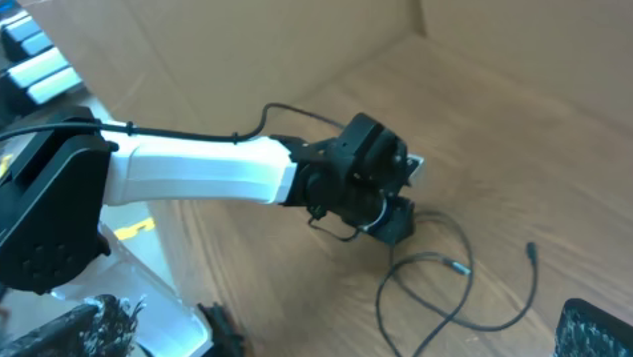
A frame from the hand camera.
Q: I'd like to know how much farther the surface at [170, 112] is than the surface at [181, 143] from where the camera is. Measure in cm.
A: 57 centimetres.
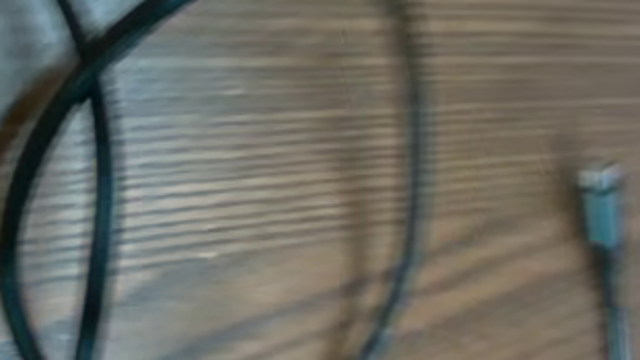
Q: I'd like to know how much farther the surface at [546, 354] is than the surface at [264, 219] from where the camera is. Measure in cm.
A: 6 centimetres.
